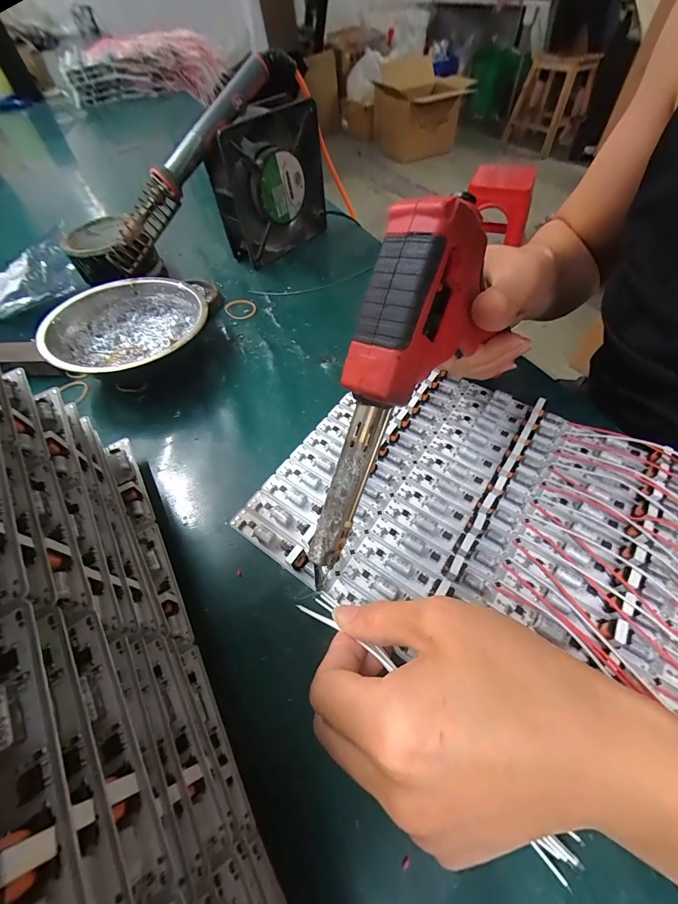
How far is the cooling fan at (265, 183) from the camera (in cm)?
37.0
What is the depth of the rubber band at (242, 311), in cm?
35.0
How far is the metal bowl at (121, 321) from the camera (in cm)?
30.2
